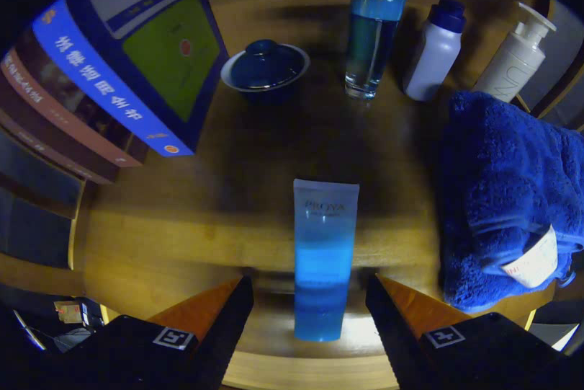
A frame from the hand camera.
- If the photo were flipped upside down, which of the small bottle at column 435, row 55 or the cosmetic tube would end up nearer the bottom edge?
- the small bottle
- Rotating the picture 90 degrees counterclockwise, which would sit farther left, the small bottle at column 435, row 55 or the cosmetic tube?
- the small bottle
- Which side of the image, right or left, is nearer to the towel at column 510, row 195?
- right
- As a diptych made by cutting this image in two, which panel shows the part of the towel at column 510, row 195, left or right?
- right
